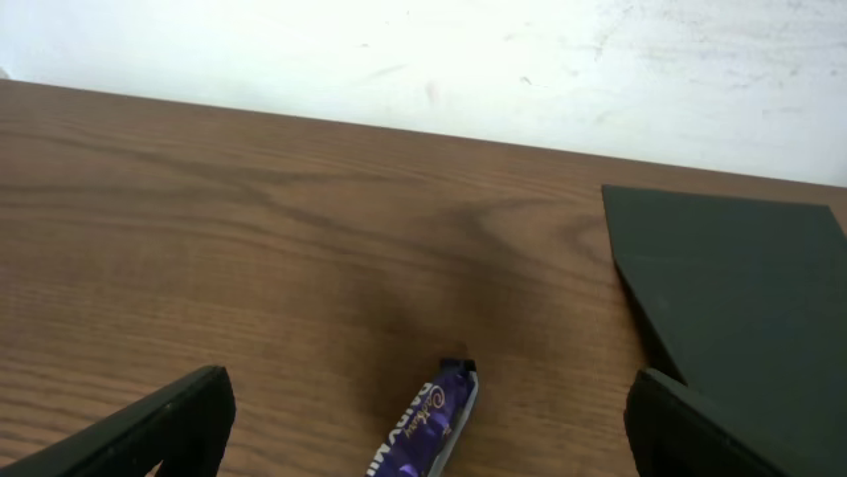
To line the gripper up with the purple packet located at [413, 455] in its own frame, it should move 0.7 cm left and 13.7 cm down.
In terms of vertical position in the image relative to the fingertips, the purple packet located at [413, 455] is further down.
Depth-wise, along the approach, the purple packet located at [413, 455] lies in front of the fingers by 8.8 cm.
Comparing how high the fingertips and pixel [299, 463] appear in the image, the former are higher.
